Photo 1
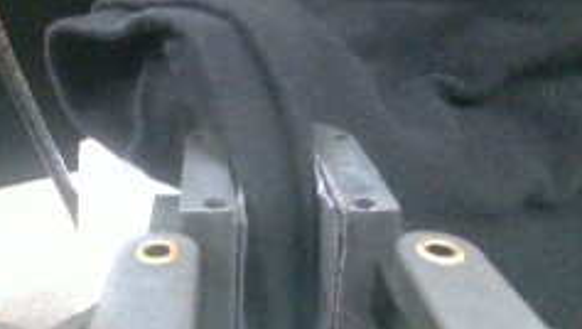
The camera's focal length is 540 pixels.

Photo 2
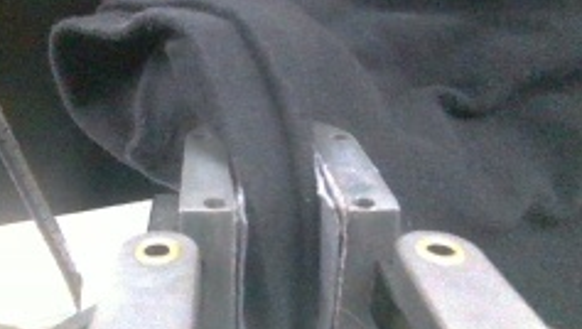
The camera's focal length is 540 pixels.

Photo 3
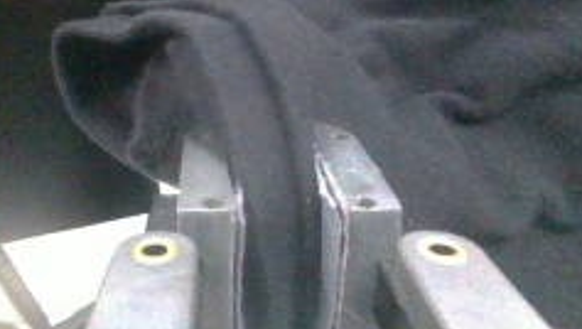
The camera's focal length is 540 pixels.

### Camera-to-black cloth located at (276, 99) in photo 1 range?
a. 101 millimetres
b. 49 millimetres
a

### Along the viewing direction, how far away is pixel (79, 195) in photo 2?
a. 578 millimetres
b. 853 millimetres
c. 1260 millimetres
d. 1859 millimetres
c

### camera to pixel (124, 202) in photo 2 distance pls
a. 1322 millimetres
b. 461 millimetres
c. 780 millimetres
a

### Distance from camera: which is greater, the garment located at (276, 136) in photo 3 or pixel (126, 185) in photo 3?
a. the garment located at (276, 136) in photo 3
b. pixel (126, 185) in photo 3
b

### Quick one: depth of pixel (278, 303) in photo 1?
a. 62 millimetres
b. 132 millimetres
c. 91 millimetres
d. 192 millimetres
c

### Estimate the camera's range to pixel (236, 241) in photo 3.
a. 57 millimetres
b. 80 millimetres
b

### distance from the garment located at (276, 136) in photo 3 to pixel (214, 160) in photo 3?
12 millimetres

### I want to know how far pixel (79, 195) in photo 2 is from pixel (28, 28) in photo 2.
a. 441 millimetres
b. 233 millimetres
a

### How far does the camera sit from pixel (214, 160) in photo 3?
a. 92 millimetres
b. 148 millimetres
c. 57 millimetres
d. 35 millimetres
a

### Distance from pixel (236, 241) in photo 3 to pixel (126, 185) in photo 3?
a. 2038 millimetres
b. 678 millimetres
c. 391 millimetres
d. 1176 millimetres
d

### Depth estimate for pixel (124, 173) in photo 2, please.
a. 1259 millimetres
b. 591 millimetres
a

